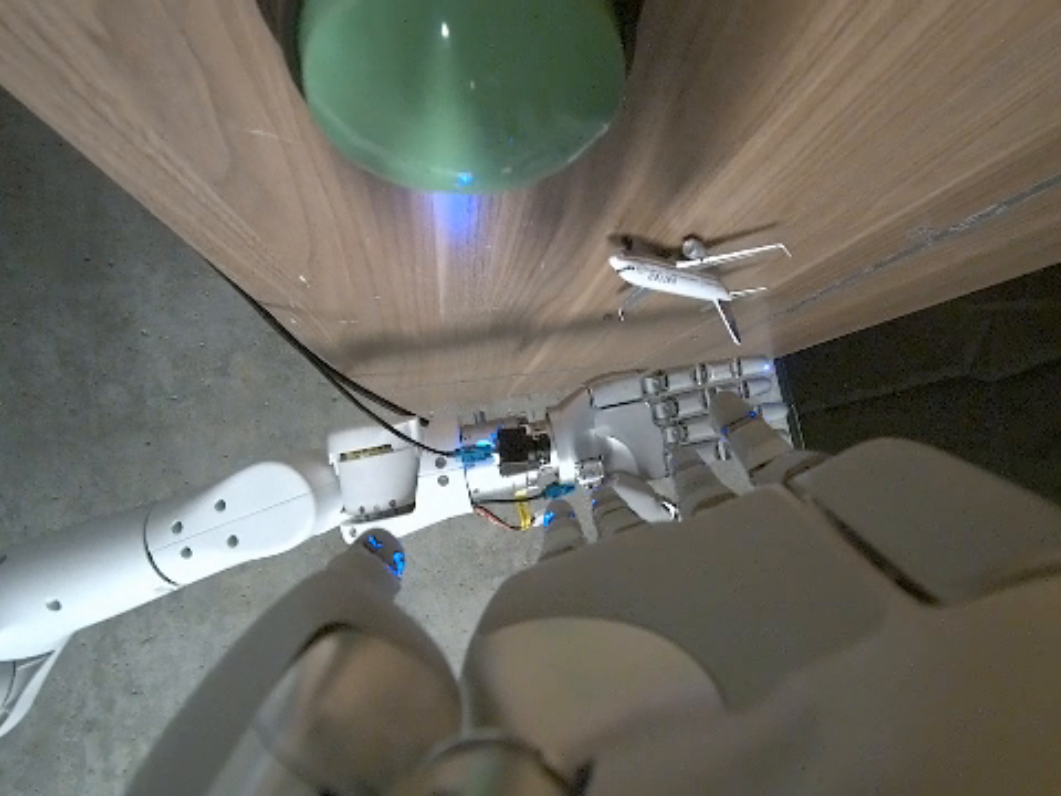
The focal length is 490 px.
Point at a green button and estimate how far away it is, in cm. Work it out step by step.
Position in the image: (465, 91)
Edges: (306, 96), (620, 96)
Size in the image = 620 - 306 = 314 px
True size ≈ 6.7 cm
Distance from the camera = focal length * true size / size in the image = 490 * 6.7 / 314 = 10.5 cm
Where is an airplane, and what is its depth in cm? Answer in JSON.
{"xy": [659, 273], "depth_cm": 28.9}
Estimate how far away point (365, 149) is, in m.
0.11
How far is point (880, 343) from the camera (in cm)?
72.8
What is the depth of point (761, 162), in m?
0.22
